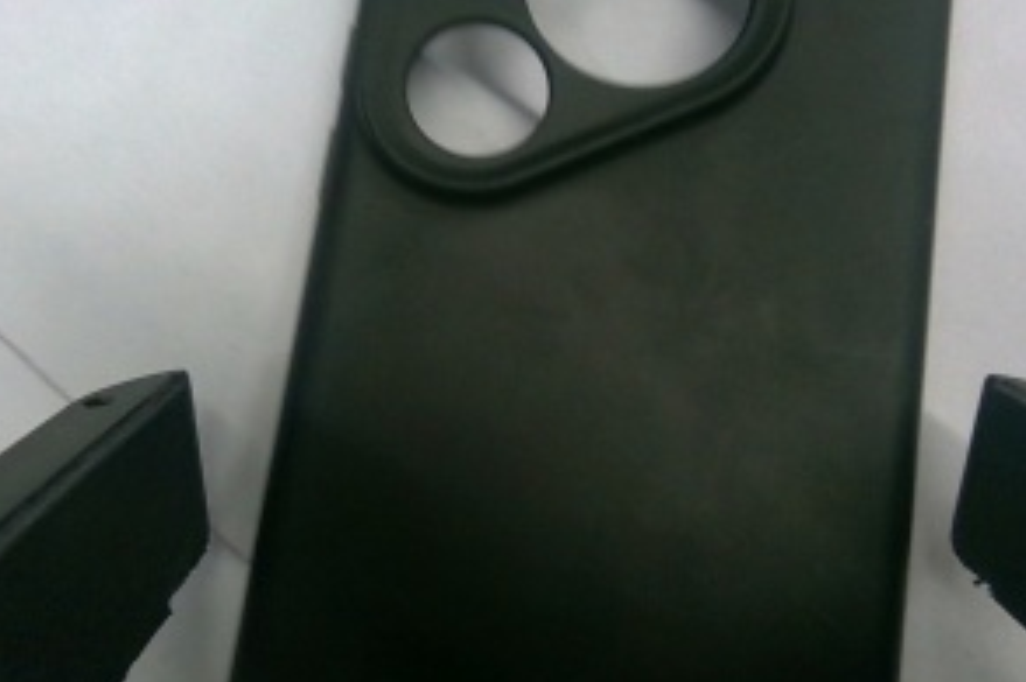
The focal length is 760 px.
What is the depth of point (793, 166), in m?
0.09
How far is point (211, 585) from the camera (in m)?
0.10
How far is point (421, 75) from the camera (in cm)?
10.8
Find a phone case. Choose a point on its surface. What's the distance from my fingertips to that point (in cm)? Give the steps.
Where the fingertips would meet: at (566, 404), depth ≈ 11.2 cm
Phone case: at (625, 414), depth ≈ 9.0 cm
Forward = object depth - fingertip depth = 9.0 - 11.2 = -2.2 cm
Right of the fingertips ≈ 0.5 cm
Down from the fingertips ≈ 0.0 cm
Total distance = √(forward² + right² + down²) = √((-2.2)² + 0.5² + 0.0²) = 2.3 cm
